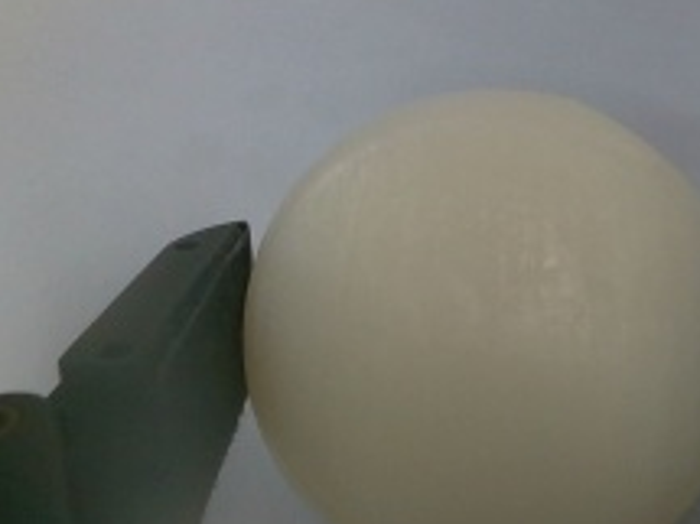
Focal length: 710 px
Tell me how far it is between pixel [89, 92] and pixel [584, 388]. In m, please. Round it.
0.13 metres
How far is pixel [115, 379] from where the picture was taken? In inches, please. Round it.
3 inches
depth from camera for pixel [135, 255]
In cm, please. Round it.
15 centimetres
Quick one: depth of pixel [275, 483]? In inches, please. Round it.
5 inches
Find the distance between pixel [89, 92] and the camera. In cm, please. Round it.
16 centimetres
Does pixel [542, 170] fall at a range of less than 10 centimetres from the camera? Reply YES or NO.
YES
